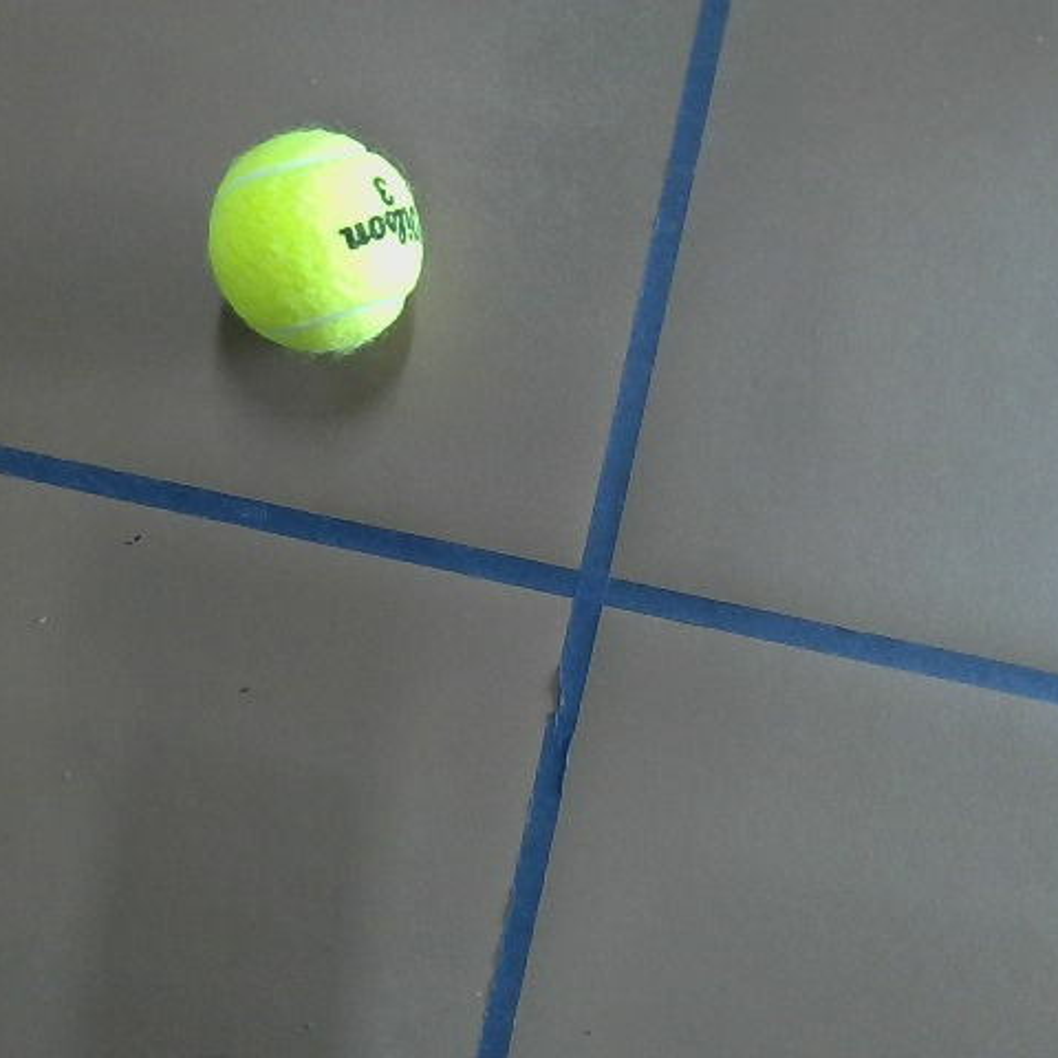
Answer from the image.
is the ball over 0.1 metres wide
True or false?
false

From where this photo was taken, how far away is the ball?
Roughly 0.298 metres from the viewpoint.

